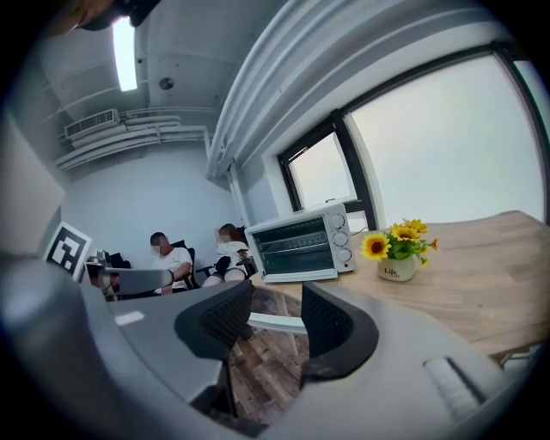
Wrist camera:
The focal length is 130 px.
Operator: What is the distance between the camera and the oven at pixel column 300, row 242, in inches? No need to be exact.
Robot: 20 inches
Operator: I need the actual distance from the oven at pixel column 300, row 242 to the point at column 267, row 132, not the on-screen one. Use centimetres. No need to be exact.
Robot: 136 centimetres
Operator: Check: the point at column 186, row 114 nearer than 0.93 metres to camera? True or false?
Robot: false
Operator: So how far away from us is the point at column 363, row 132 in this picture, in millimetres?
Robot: 863 millimetres
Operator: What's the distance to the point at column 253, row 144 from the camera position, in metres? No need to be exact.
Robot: 1.59 metres
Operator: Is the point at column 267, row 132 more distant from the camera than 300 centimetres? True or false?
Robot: false
